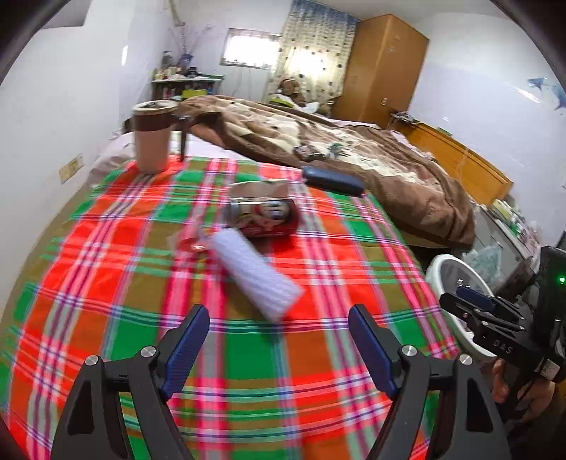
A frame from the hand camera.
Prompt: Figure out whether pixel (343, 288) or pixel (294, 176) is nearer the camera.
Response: pixel (343, 288)

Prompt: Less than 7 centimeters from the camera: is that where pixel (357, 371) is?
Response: no

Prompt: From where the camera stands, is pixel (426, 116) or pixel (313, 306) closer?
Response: pixel (313, 306)

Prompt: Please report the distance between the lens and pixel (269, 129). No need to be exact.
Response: 85 centimeters

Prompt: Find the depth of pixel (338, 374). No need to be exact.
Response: 17 centimeters

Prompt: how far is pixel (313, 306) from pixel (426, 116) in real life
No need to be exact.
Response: 226 centimeters

